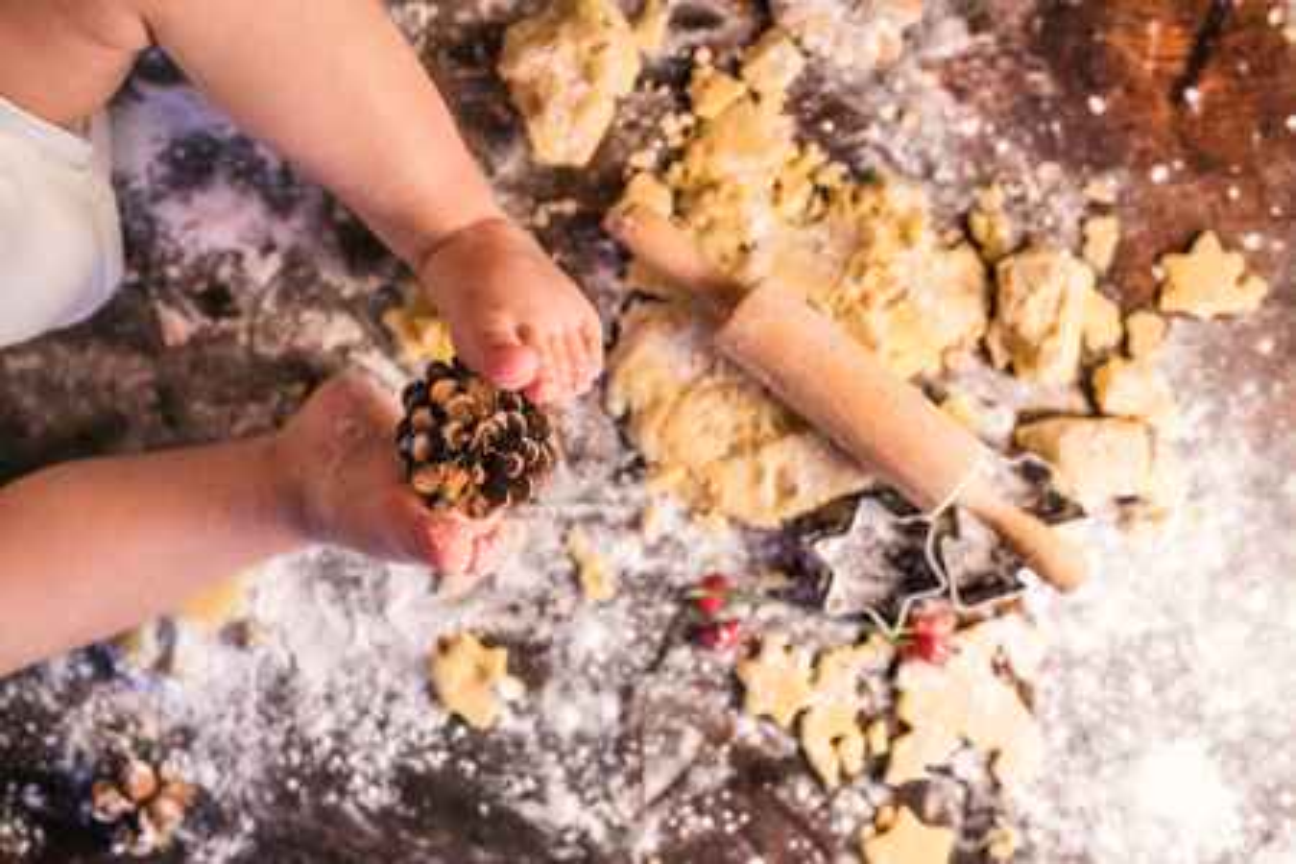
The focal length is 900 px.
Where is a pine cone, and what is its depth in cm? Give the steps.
Position in the image: (473, 442)
Opposite edges: (401, 396), (540, 482)
Span in pixels = √((540 − 401)² + (482 − 396)²) = 163 px
Actual span ≈ 6.5 cm
Distance = focal length × actual span ÷ span in pixels = 900 × 6.5 ÷ 163 = 35.9 cm
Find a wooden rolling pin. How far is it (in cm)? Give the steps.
Position in the image: (851, 396)
Opposite edges: (614, 211), (1081, 580)
Span in pixels = √((1081 − 614)² + (580 − 211)²) = 595 px
Actual span ≈ 28.7 cm
Distance = focal length × actual span ÷ span in pixels = 900 × 28.7 ÷ 595 = 43.4 cm
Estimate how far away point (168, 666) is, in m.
0.510
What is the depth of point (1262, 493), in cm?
47.9
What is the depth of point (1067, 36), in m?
0.478
